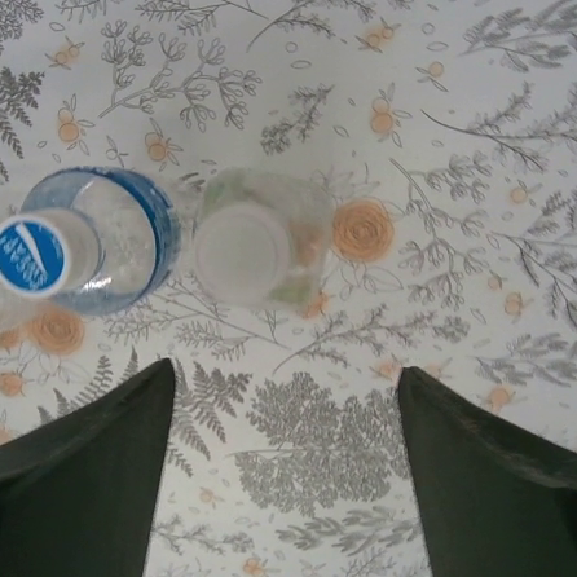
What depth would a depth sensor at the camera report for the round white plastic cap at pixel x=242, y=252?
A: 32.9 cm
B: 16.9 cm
B
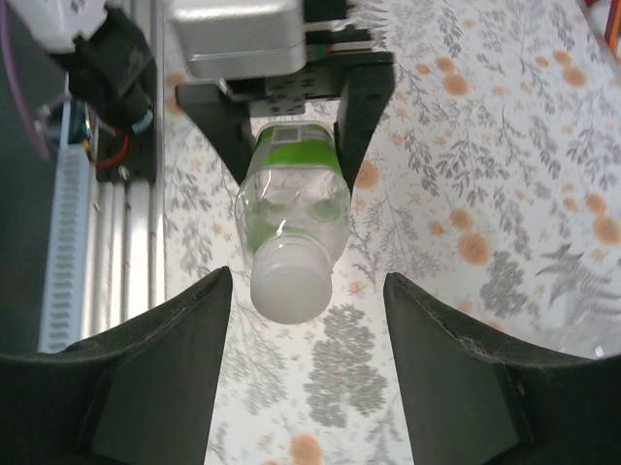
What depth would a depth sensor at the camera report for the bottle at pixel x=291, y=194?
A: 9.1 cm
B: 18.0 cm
B
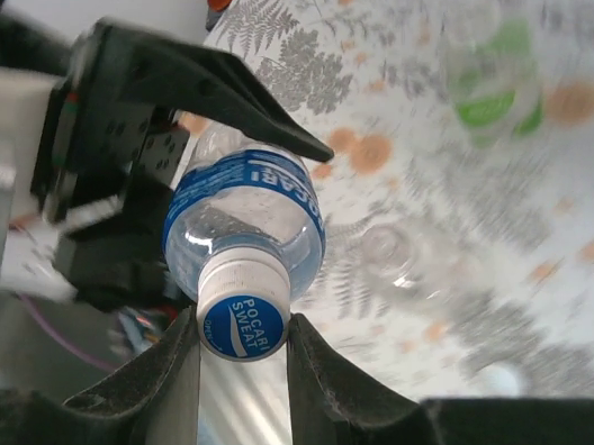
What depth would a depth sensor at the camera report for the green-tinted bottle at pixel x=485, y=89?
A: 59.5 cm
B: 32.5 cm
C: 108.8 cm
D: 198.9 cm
B
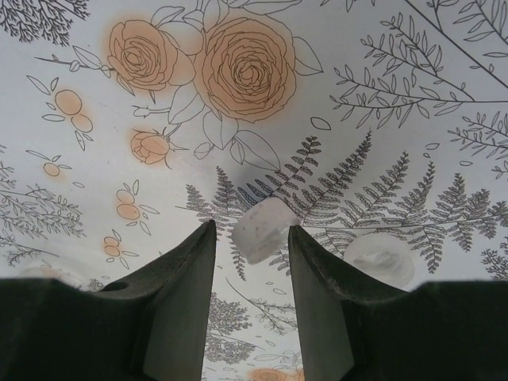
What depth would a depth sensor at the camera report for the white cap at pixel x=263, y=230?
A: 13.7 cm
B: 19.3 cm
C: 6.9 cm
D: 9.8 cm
A
